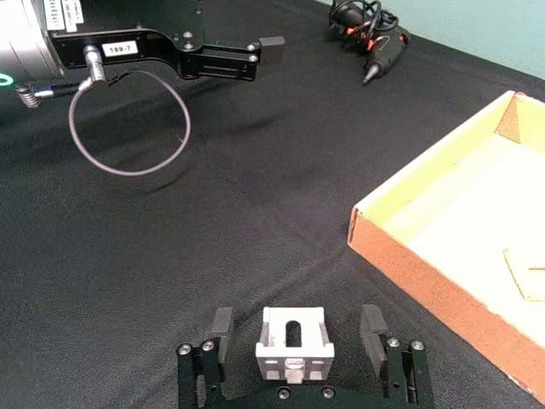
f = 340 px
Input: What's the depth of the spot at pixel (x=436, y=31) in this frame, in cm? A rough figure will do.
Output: About 66 centimeters
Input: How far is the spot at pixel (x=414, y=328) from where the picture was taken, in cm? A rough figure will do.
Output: About 19 centimeters
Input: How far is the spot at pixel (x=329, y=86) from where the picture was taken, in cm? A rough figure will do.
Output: About 37 centimeters
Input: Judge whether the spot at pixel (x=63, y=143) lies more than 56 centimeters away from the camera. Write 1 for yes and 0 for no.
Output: 0
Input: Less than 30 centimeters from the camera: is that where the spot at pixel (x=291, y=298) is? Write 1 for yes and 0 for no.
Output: 1
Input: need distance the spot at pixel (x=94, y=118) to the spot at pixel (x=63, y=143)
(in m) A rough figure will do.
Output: About 0.04 meters
